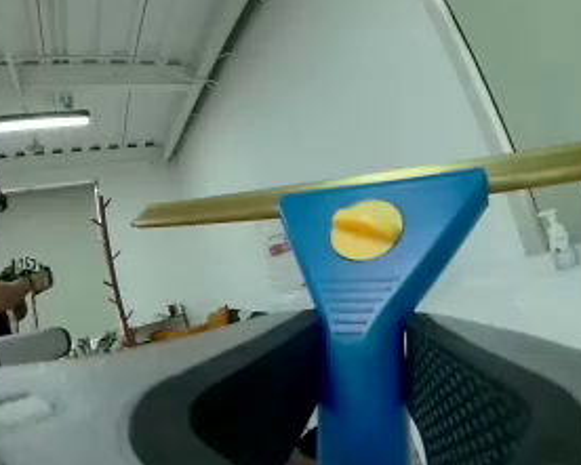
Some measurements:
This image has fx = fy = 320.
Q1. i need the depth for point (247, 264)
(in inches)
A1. 115.1

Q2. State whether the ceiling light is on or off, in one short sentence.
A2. The ceiling light is on.

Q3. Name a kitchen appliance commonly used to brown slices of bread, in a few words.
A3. A toaster.

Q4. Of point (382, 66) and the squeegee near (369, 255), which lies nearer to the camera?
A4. squeegee near (369, 255)

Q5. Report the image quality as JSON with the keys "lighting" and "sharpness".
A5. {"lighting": "bright indoor light", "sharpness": "somewhat soft"}

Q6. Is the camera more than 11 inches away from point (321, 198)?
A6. No

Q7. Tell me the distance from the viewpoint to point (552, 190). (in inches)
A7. 31.9

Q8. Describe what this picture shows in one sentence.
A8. A gripper with dark, textured fingers holds a blue-handled squeegee with a yellow knob and a long gold-coloured bar, in a room with white walls and a ribbed white ceiling.

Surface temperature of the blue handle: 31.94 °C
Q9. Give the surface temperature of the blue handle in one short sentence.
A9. The blue handle's surface temperature is 31.94 °C.

